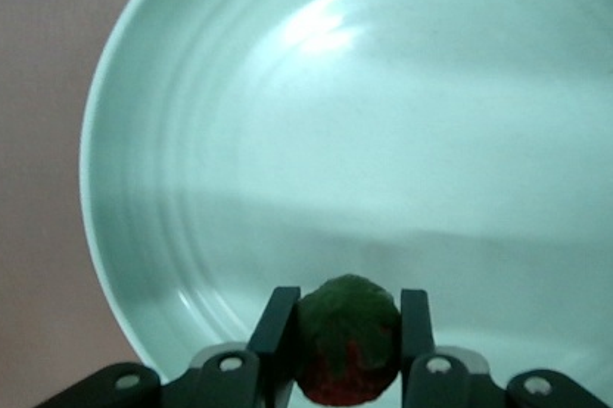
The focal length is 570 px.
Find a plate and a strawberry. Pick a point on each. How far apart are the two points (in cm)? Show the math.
Plate: pixel (498, 106), depth ≈ 17.6 cm
Strawberry: pixel (348, 346), depth ≈ 13.2 cm
Difference in the image plane ≈ 7.2 cm
Depth difference = 17.6 - 13.2 = 4.4 cm
Straight-line distance = √(difference in the image plane² + depth difference²) = √(7.2² + 4.4²) = 8.4 cm
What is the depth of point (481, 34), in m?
0.17
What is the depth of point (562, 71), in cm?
17.1
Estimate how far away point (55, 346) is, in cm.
21.8
